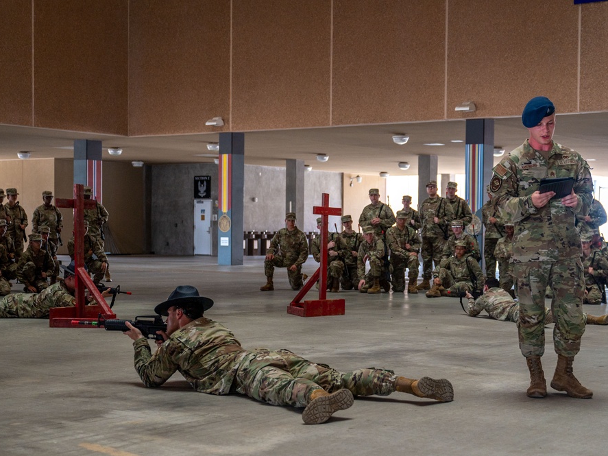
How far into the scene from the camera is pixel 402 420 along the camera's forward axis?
17.8ft

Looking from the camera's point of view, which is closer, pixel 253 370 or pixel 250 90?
pixel 253 370

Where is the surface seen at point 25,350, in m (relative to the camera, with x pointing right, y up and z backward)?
(-2.82, -1.23, -8.57)

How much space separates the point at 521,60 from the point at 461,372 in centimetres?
1215

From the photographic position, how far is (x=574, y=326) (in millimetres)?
6075

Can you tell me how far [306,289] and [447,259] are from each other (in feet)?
12.5

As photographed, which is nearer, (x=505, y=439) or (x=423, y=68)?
(x=505, y=439)

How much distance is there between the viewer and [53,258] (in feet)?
57.9

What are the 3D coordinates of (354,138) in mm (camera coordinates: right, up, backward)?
(1423, 2534, -24191)

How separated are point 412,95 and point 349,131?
3061mm

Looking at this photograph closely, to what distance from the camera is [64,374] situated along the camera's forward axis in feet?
23.5

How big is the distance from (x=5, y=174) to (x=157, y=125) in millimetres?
12720

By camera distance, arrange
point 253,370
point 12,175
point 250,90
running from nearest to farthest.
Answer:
point 253,370, point 250,90, point 12,175

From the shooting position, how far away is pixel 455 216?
17.0m

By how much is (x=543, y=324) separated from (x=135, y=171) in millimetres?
30699

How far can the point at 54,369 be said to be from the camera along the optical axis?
24.2 ft

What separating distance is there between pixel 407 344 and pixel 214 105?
15094 millimetres

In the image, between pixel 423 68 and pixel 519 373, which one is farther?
pixel 423 68

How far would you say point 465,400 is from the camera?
20.0 ft

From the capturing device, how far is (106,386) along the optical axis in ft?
21.6

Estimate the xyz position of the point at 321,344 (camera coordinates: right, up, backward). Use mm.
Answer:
(183, -1245, -9081)

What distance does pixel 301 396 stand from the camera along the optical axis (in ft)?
18.1

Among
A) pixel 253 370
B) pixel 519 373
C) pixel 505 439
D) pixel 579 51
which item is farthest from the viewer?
pixel 579 51
